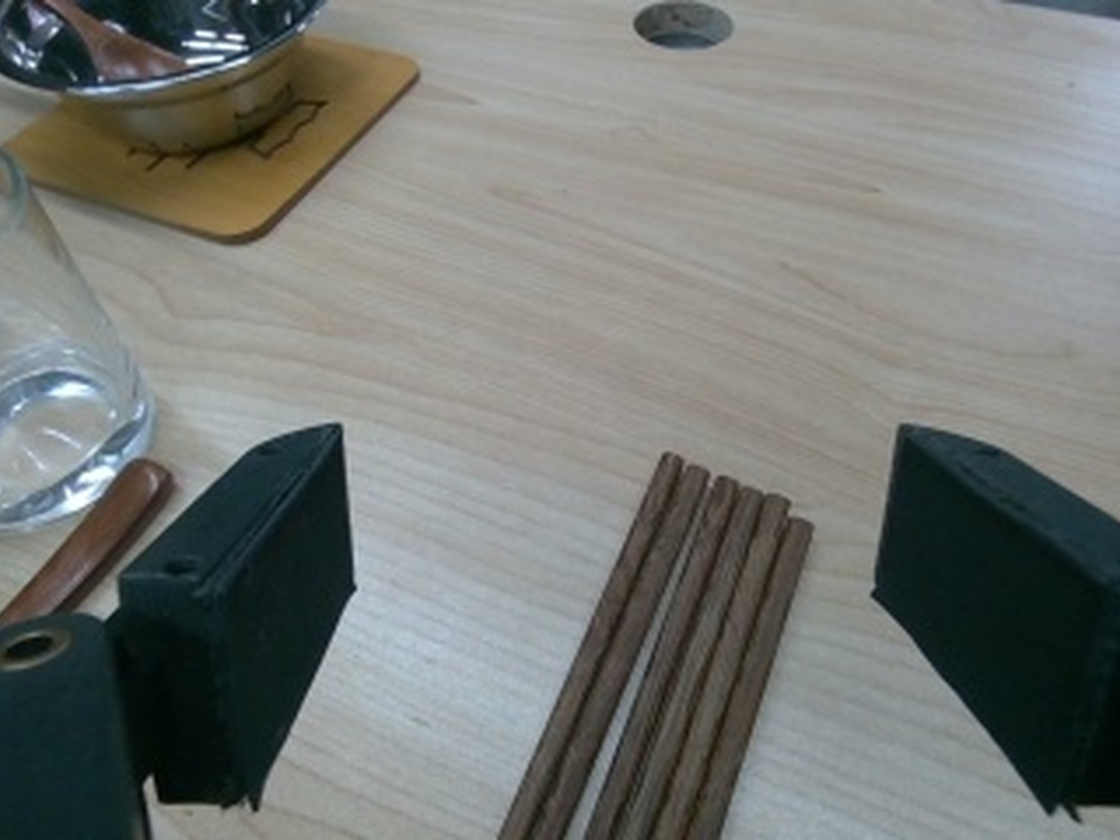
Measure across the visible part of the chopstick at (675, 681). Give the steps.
True span ≈ 4.3 cm
Opposite edges: (584, 643), (755, 715)
Apparent span = sqrt((755 - 584)^2 + (715 - 643)^2) = 186 px
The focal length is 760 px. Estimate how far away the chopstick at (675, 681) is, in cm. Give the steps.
Depth = focal length * true span / apparent span = 760 * 4.3 / 186 = 17.6 cm
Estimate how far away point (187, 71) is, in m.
0.27
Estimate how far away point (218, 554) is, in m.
0.07
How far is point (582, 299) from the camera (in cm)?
26.6
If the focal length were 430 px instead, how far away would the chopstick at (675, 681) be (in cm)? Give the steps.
Depth = focal length * true span / apparent span = 430 * 4.3 / 186 = 9.9 cm
